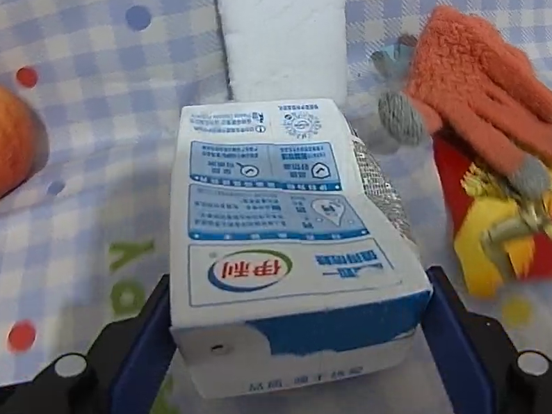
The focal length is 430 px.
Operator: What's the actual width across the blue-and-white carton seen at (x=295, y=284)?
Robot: Roughly 6.4 cm.
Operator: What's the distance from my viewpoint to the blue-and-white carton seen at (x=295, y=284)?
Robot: Roughly 10.0 cm.
